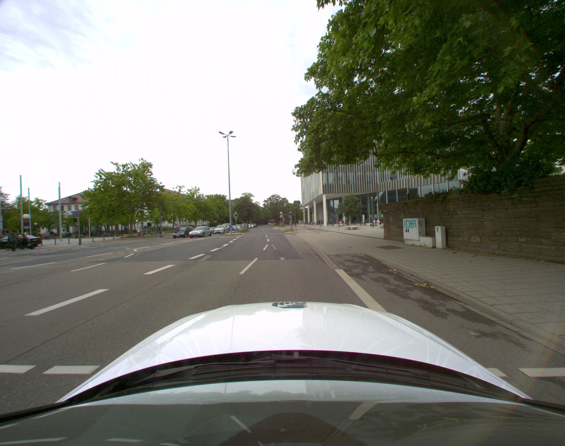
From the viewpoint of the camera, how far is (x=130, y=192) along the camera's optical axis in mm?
30762

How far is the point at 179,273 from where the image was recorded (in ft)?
21.3

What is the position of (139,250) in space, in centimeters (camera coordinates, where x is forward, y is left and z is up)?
(1363, 948, -181)

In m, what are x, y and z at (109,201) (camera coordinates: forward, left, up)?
(29.12, 24.41, 2.70)

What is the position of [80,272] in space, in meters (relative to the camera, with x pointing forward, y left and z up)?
(7.05, 6.85, -1.68)

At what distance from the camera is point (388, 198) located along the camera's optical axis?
52.0 metres

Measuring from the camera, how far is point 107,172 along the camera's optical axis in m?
31.5

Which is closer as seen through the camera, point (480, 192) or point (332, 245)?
point (480, 192)

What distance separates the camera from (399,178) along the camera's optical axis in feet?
177

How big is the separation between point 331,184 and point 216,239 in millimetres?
37731

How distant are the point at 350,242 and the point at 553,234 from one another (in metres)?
8.52

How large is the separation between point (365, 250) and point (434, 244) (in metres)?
2.92

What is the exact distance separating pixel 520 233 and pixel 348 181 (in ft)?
160

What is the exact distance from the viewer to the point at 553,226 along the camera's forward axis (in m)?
5.70

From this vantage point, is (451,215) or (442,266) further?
(451,215)

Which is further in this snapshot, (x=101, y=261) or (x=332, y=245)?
(x=332, y=245)

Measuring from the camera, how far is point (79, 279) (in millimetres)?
6085

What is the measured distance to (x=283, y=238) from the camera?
2035cm

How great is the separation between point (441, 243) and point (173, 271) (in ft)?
34.4

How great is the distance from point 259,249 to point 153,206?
90.3ft

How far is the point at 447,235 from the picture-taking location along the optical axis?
9092 mm

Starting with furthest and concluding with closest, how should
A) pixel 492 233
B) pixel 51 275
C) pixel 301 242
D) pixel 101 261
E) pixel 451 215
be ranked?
pixel 301 242 → pixel 101 261 → pixel 451 215 → pixel 492 233 → pixel 51 275

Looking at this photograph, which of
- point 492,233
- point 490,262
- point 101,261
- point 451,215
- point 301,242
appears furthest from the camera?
point 301,242
